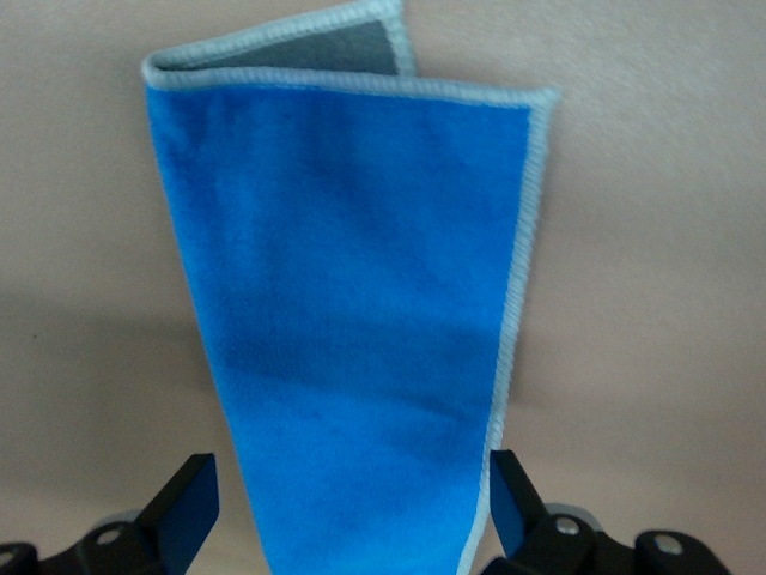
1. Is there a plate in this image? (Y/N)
N
2. The cloth @ 354,312: how do the jaws need to move on all three axes to get there, in cm?
0.1 cm to the left, 4.9 cm up, 2.2 cm forward
